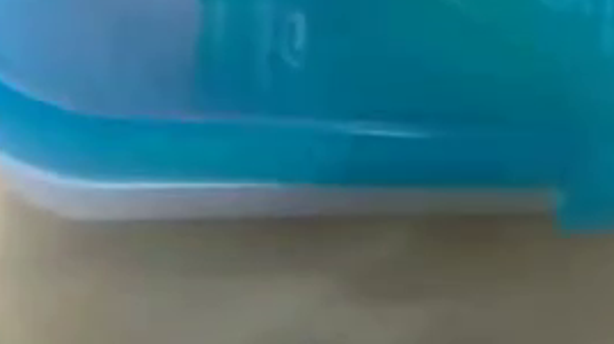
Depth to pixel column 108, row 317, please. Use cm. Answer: About 10.2 cm
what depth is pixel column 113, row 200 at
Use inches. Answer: About 4.0 in
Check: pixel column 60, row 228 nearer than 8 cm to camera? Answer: No
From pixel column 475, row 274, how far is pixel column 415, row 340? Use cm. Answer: About 1.6 cm
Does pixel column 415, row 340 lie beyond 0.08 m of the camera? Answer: Yes
